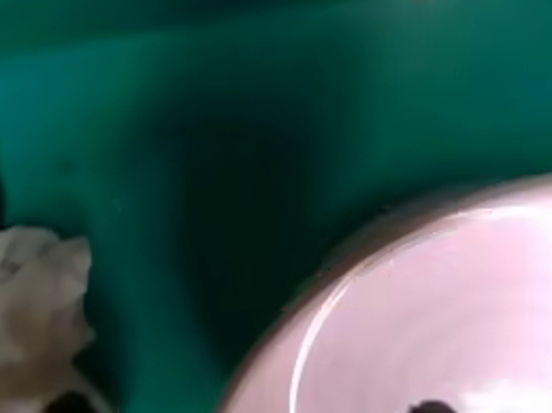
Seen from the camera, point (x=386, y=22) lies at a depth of 126 millimeters.
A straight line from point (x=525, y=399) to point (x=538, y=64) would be 61 millimeters long.
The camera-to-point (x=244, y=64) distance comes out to 128 millimeters.
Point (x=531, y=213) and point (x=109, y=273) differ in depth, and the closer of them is point (x=531, y=213).
